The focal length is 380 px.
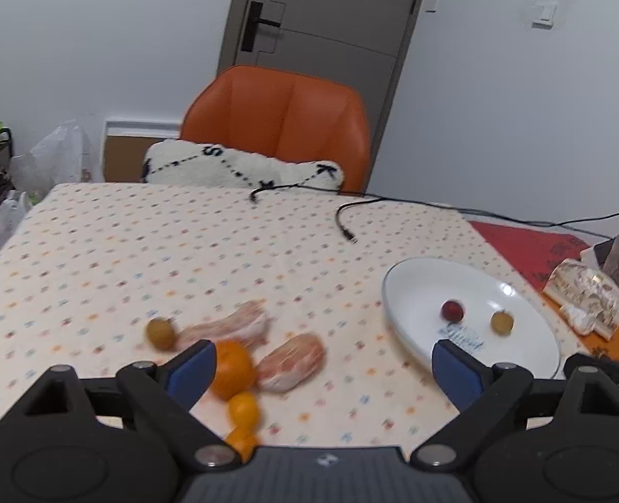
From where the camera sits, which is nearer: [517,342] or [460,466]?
[460,466]

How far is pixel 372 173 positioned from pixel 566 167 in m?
1.167

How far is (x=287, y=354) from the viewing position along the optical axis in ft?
0.924

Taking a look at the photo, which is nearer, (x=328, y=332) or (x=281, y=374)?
(x=281, y=374)

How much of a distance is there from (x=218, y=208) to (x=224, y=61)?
126.8cm

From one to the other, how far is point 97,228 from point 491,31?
1.412m

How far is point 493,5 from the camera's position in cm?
108.1

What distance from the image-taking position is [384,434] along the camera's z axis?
253 mm

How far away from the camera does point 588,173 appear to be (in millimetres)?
811

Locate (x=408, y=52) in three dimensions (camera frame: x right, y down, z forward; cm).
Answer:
(47.8, -98.1, 163.3)

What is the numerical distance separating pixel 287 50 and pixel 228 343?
5.231 ft

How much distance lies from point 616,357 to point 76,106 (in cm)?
195.6

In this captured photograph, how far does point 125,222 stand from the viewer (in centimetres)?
42.2

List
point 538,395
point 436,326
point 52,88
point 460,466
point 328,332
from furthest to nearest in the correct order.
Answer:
point 52,88, point 436,326, point 328,332, point 538,395, point 460,466

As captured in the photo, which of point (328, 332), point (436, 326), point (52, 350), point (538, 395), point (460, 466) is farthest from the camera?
point (436, 326)

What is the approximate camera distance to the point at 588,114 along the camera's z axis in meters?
0.790

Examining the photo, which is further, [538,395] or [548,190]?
[548,190]

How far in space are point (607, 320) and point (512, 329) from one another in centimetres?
21.3

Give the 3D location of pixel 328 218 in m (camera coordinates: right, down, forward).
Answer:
(0.027, -0.047, 0.546)

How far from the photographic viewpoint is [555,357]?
12.13 inches

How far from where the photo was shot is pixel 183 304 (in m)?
0.329

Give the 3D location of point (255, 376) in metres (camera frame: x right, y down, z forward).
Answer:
(-0.039, 0.088, 0.257)

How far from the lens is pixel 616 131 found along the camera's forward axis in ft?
2.329
